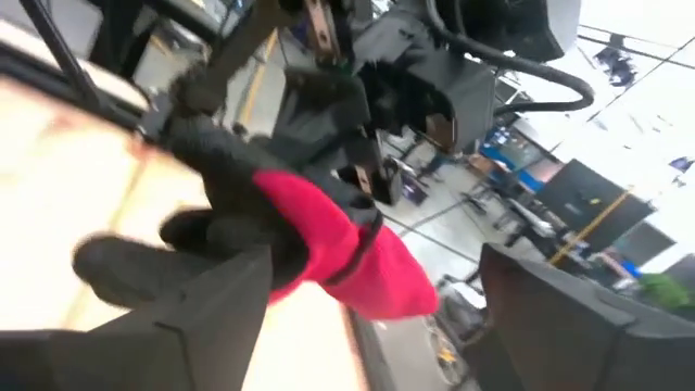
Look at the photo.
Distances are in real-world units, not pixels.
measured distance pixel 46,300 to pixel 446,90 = 0.415 m.
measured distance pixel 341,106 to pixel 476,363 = 2.587 m.
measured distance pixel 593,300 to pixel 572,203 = 3.035 m.
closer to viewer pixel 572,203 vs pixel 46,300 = Pixel 46,300.
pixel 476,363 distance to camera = 2.339 m.
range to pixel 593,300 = 0.069 m.
